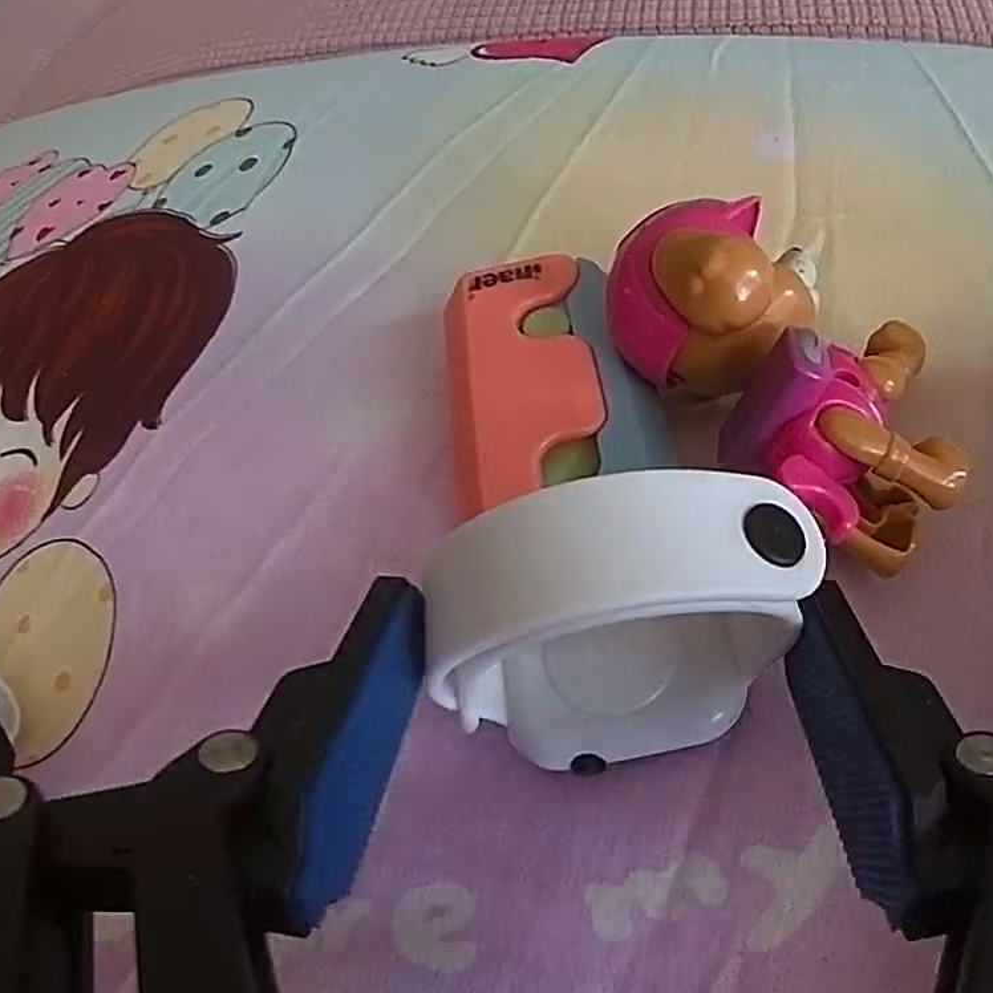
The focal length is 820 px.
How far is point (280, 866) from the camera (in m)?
0.064
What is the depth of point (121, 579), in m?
0.167
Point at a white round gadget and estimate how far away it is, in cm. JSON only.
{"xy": [607, 615], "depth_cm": 9.7}
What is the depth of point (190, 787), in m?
0.068
